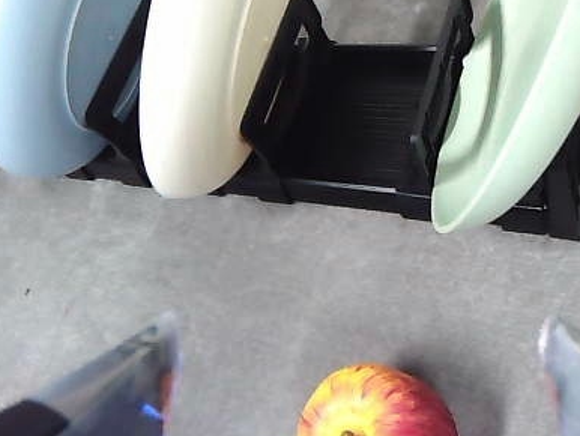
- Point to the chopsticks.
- not found
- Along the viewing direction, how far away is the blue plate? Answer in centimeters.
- 36.7 centimetres
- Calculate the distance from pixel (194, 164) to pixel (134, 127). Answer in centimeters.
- 14.6 centimetres
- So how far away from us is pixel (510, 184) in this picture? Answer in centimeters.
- 24.5 centimetres
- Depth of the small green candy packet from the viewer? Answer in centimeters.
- not in frame
